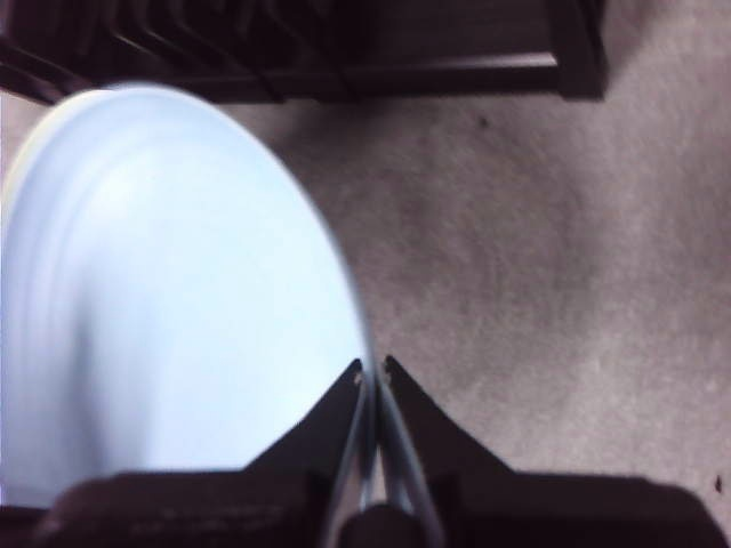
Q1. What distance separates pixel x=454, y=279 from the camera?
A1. 23.9 centimetres

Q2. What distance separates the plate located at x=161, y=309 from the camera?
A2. 20.6 centimetres

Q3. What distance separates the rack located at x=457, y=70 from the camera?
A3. 22.5 centimetres

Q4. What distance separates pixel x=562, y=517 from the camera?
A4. 5.3 centimetres

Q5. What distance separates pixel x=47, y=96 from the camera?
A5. 36.2 centimetres

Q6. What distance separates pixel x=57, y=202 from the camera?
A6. 22.0 centimetres

